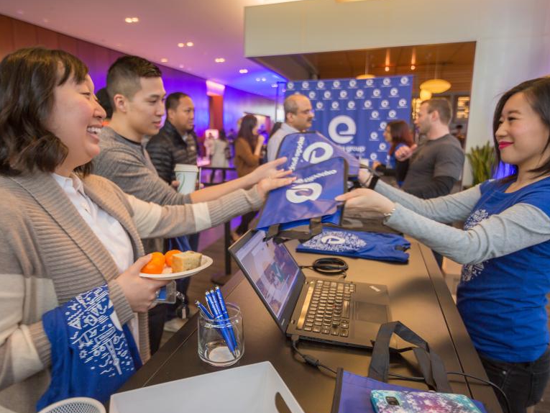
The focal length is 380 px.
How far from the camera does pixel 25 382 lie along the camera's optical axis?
862mm

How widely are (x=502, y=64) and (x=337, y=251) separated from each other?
4249 mm

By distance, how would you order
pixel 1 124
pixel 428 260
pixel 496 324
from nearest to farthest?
pixel 1 124
pixel 496 324
pixel 428 260

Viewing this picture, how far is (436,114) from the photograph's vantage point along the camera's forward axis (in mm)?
3033

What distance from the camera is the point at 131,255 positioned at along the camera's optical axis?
43.6 inches

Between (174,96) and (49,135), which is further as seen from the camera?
(174,96)

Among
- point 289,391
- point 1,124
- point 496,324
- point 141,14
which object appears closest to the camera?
point 289,391

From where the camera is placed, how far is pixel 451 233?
3.71 ft

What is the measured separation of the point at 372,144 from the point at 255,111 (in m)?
12.6

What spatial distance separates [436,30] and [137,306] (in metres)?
5.00

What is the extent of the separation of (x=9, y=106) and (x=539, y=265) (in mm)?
1487

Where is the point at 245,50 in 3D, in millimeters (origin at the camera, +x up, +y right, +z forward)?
(2252, -432, 5392)

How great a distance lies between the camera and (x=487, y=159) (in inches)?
177

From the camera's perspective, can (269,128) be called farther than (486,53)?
Yes

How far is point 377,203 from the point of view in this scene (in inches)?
47.1

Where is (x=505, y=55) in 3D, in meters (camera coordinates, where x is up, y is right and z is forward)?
(1.76, 2.66, 4.54)

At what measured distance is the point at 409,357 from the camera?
890mm

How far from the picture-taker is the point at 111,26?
6.14 meters

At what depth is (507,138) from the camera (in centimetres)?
125

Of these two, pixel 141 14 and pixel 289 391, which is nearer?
pixel 289 391

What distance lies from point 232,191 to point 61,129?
921 millimetres

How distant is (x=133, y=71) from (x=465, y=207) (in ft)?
4.95

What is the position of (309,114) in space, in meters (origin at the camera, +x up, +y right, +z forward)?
(0.88, 0.32, 3.62)
